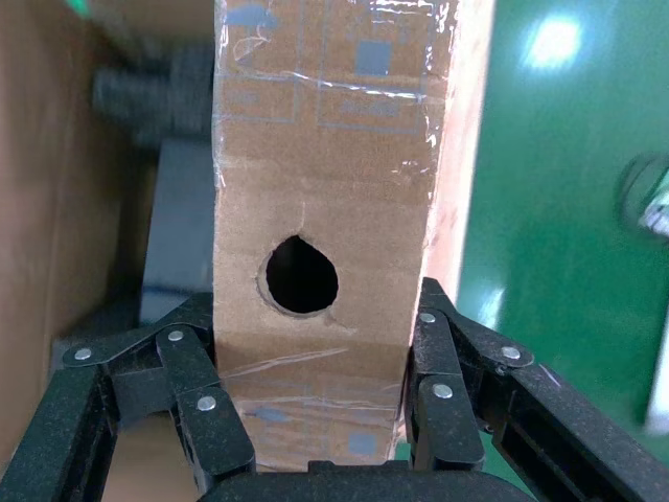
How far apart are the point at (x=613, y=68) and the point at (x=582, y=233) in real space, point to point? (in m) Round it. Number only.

0.17

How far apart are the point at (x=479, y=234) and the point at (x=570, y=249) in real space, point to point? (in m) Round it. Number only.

0.10

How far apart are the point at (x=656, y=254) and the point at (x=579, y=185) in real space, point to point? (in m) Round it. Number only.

0.12

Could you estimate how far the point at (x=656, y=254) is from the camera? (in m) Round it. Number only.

0.51

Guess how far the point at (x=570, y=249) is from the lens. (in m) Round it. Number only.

0.50

